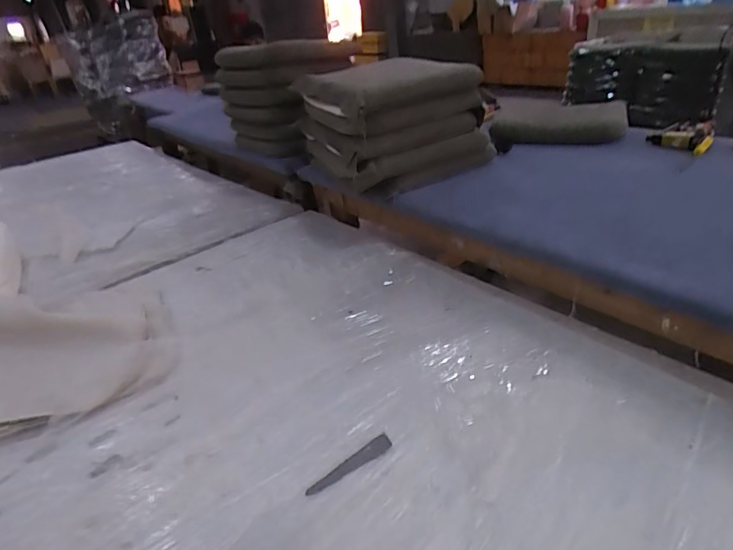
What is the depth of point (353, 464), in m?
0.74
